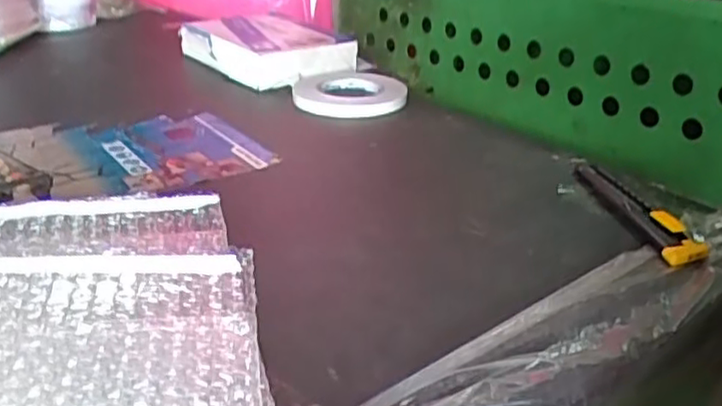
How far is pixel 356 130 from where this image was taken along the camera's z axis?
0.722 metres

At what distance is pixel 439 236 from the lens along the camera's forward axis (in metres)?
0.507

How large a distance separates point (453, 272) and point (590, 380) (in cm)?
12.6

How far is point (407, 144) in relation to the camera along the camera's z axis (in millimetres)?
683

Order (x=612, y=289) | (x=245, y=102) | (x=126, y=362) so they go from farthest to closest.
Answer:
(x=245, y=102)
(x=612, y=289)
(x=126, y=362)

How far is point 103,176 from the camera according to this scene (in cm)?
58.0

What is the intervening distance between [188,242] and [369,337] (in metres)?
0.126

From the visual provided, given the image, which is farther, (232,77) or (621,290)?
(232,77)

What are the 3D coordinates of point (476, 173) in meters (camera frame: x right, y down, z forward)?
(0.104, -0.026, 0.605)

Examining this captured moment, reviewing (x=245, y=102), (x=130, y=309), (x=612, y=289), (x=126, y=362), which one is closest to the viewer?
(x=126, y=362)

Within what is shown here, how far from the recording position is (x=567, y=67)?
0.866 meters

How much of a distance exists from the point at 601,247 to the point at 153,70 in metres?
0.652

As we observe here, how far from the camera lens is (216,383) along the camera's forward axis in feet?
0.953

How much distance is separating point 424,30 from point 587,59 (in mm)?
284

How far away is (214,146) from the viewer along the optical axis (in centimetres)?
64.4

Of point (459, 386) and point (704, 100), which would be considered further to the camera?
point (704, 100)

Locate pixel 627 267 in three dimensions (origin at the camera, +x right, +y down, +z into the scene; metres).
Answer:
(0.184, 0.045, 0.467)

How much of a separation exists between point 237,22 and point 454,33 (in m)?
0.311

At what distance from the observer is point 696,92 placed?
2.371 feet

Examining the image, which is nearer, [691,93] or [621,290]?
[621,290]

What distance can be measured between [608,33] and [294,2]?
548 mm

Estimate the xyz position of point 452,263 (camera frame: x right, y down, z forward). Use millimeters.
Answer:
(63, 42, 471)

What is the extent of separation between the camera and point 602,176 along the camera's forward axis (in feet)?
1.966
